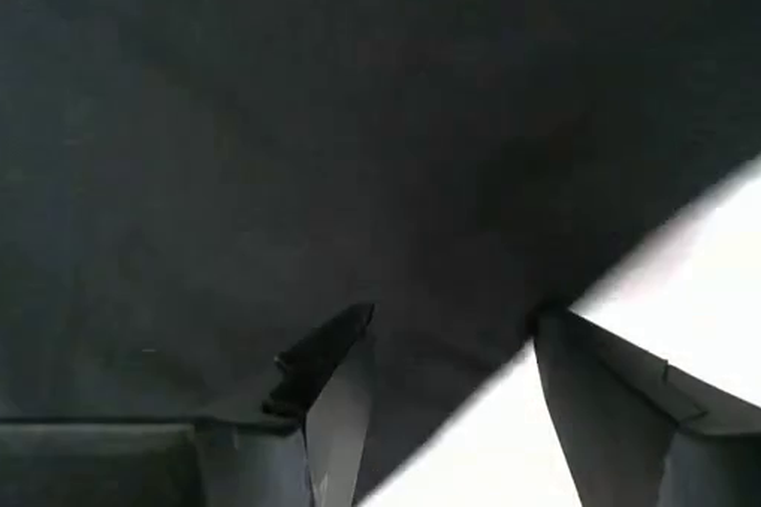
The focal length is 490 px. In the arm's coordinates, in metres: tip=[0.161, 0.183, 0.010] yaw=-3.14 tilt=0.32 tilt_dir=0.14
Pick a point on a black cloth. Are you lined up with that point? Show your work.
Black cloth: pixel (247, 147)
Going straight down, the gripper lands at: (465, 302)
Error right in the image ≈ -0.055 m
Error up in the image ≈ 0.035 m
Image right, in the arm's axes = (cos(yaw), sin(yaw)) = (cos(-3.14), sin(-3.14)) = (-1.000, -0.002)
Image up, in the arm's axes = (-sin(yaw), cos(yaw)) = (0.002, -1.000)
Move = error right × image right + error up × image up = -0.055 × (-1.000, -0.002) + 0.035 × (0.002, -1.000) = (0.055, -0.035) m
New position = tip + move = (0.161, 0.183) + (0.055, -0.035) = (0.216, 0.148) m
Length of the move = √(0.055² + (-0.035)²) = 0.065 m
Lined up (within 0.02 m)? 0.065 ≥ 0.02, so no
